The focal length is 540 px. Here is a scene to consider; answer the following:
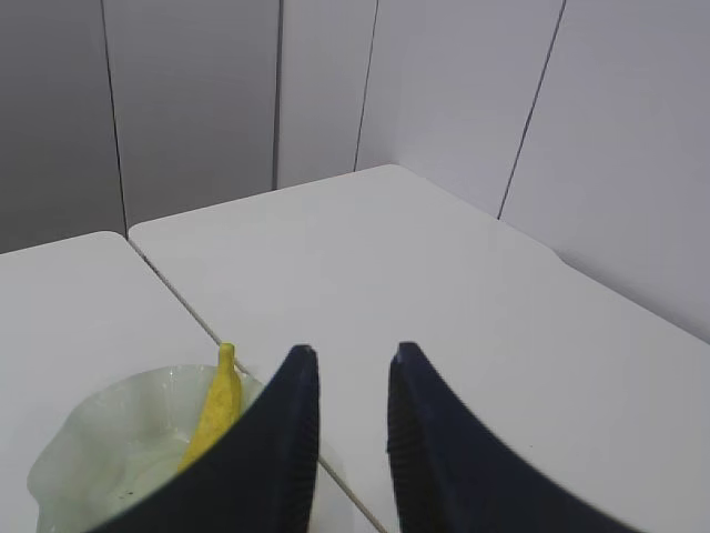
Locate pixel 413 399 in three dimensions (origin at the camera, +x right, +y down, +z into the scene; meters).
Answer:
(0.009, 0.026, 0.091)

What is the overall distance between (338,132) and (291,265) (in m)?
0.65

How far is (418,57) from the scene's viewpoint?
1.13m

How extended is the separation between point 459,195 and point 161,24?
79.7 centimetres

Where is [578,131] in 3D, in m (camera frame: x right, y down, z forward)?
(0.364, -0.186, 0.900)

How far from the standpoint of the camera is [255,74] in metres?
1.47

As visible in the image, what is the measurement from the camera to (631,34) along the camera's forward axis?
0.80 metres

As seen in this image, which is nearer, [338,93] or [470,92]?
[470,92]

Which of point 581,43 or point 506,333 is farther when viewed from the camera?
point 581,43

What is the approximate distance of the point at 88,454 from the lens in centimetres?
48.1

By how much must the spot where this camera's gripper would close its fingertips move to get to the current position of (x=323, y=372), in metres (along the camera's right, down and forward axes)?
(-0.039, 0.127, 0.529)

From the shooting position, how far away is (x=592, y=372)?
71.3cm

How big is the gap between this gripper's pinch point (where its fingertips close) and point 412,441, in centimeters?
3.5

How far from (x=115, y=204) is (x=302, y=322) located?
0.92 m

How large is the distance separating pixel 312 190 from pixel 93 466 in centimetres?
67.5

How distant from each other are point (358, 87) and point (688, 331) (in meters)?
0.84

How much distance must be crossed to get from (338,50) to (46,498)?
1.12 m

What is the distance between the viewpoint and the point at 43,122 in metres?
1.23

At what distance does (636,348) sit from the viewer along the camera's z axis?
0.77 metres

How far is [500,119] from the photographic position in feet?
3.32

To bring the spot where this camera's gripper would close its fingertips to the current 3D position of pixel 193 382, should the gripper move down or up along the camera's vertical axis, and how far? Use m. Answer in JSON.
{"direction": "down", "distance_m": 0.112}

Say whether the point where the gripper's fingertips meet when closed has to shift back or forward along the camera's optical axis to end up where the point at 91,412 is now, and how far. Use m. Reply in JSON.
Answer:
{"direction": "forward", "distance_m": 0.375}

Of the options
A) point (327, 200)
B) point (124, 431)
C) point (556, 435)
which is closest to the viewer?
point (124, 431)

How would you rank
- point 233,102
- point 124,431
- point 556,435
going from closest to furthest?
point 124,431 → point 556,435 → point 233,102

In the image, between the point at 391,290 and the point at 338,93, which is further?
the point at 338,93

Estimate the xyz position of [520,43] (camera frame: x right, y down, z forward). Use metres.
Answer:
(0.283, -0.346, 0.945)

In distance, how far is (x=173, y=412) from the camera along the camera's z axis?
0.54 meters
